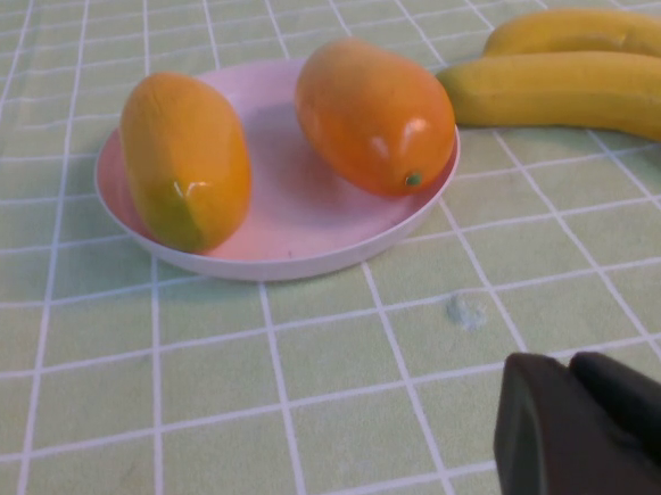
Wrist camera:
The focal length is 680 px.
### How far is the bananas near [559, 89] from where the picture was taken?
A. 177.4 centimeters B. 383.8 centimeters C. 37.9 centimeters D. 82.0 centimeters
C

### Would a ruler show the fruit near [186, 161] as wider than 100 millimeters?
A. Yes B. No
B

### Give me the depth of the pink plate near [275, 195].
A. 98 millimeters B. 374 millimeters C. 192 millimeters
B

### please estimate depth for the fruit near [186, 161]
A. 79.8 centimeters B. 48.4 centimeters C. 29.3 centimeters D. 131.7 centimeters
C

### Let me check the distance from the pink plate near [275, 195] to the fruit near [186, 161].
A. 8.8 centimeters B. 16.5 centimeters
A

